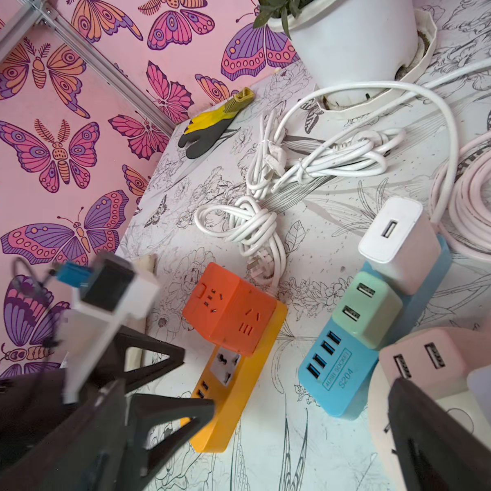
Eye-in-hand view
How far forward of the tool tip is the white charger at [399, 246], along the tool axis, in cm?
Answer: 9.4 centimetres.
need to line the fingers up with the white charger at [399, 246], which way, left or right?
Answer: Right.
